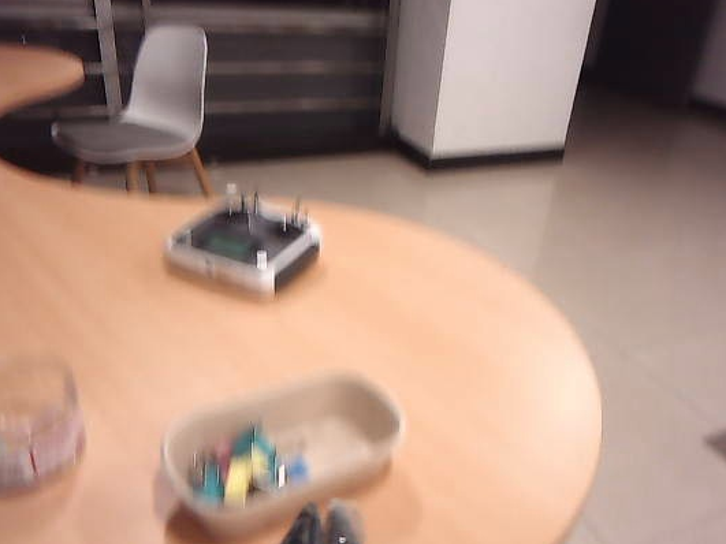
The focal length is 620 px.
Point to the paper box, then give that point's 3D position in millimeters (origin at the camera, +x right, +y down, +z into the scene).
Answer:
[282, 450], at (-70, 155, 542)

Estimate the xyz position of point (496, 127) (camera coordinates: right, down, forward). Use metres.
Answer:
(0.823, -0.886, 3.814)

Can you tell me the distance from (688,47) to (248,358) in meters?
5.780

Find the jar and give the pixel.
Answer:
(4, 421)

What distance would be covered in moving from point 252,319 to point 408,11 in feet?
10.965

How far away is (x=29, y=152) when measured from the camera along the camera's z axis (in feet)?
10.848

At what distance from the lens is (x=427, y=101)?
364.8cm

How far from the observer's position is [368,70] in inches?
152.03

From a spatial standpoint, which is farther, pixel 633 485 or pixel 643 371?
pixel 643 371

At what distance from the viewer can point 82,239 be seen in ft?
2.914

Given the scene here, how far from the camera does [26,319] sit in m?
0.705

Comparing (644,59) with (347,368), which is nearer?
(347,368)

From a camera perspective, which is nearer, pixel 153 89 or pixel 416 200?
pixel 153 89

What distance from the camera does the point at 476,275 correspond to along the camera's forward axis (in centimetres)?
86.4

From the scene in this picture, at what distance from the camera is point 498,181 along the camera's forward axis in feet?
12.118

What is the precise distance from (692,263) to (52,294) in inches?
111.38

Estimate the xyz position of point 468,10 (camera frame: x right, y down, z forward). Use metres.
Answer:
(0.570, -1.415, 3.374)

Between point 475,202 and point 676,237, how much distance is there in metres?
1.016

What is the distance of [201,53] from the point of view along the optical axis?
230.8cm
